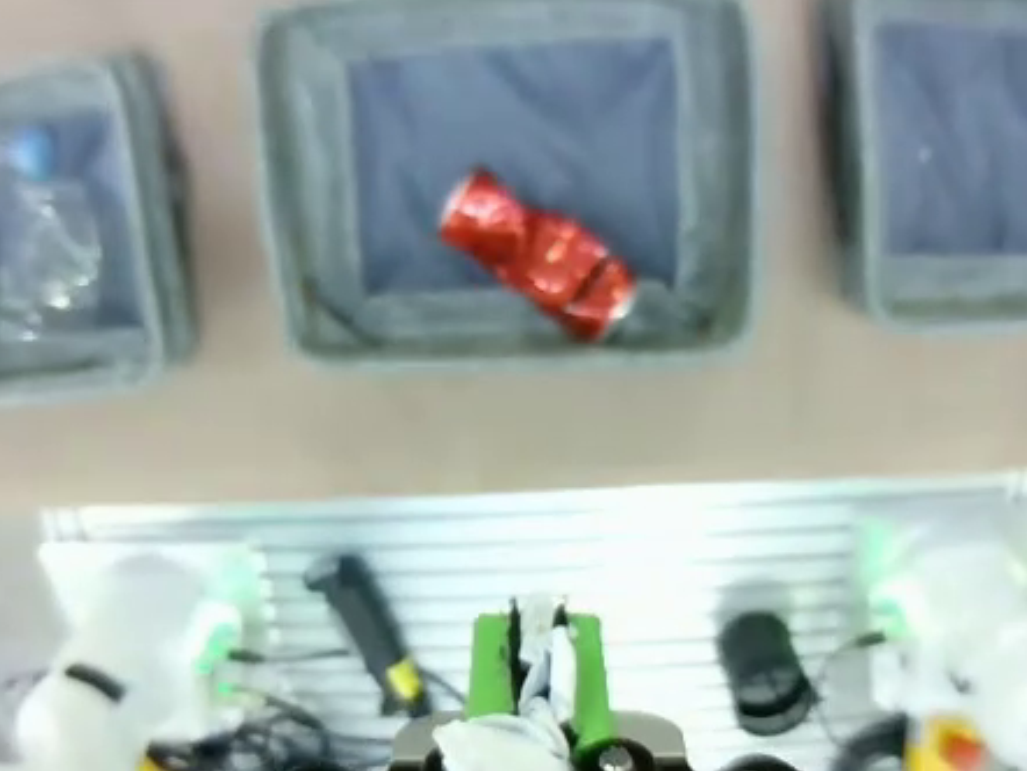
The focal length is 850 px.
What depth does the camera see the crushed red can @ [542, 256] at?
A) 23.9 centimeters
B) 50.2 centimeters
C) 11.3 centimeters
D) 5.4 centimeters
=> B)
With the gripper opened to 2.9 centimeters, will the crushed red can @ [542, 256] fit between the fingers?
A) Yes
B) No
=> B)
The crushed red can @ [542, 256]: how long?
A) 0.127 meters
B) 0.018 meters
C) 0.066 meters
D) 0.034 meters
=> A)
